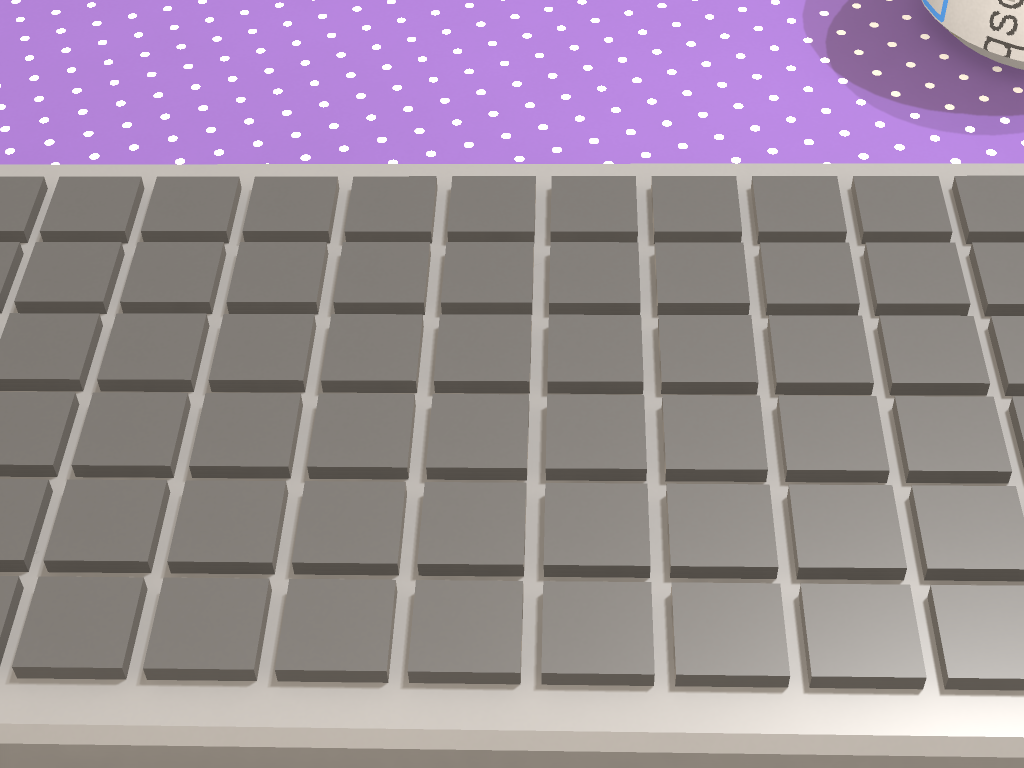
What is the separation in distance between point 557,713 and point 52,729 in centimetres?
7.1

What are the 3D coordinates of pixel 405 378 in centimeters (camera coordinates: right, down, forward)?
(-1.8, -0.1, 26.1)

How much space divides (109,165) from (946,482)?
17.1cm

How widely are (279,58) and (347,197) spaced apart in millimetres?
72

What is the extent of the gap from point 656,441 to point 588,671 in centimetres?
4.8

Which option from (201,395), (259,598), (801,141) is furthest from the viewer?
(801,141)

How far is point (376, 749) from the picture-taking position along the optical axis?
218 mm

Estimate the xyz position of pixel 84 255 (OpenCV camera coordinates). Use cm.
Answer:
(-7.8, -2.3, 28.4)

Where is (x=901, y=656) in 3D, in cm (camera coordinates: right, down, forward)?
(5.5, 3.9, 22.0)

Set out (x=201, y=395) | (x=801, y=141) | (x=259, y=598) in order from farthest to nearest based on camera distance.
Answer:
(x=801, y=141) > (x=201, y=395) > (x=259, y=598)

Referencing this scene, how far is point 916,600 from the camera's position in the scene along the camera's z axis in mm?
231

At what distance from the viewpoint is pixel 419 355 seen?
0.266 metres

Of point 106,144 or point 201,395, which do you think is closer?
point 201,395

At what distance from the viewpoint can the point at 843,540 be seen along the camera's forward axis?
9.25 inches

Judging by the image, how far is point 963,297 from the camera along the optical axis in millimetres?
271

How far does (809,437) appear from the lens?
0.249 m

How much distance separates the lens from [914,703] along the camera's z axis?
0.219m

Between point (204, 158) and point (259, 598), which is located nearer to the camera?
point (259, 598)

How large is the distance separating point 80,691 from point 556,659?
0.069 meters

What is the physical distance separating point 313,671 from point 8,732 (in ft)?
0.144

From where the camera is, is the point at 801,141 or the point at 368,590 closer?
the point at 368,590

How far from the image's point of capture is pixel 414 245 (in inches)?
11.17

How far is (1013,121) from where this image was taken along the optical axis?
1.089 ft
